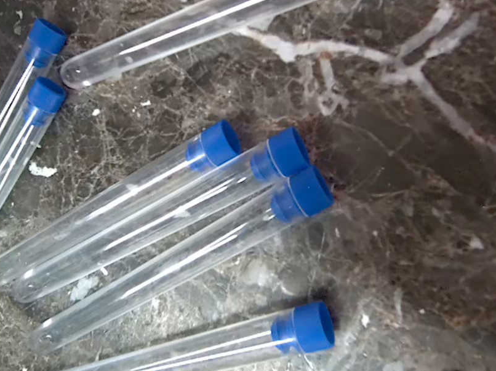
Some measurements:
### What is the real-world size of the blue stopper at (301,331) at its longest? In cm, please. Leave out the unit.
2.1

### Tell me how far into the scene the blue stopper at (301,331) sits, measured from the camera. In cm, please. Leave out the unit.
14.4

